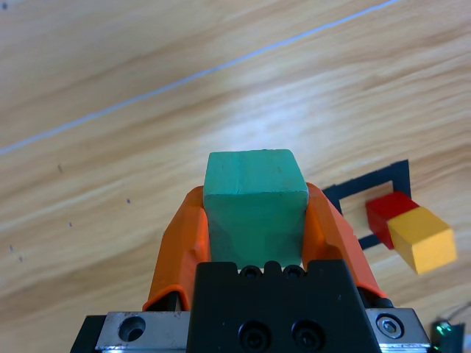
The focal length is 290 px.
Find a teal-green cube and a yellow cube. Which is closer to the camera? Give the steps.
Teal-green cube: pixel (255, 193), depth ~ 11.7 cm
Yellow cube: pixel (422, 238), depth ~ 25.4 cm
Comparison: 11.7 < 25.4
Answer: teal-green cube
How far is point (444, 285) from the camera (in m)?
0.40
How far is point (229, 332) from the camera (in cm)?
6.3
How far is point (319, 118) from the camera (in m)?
0.28
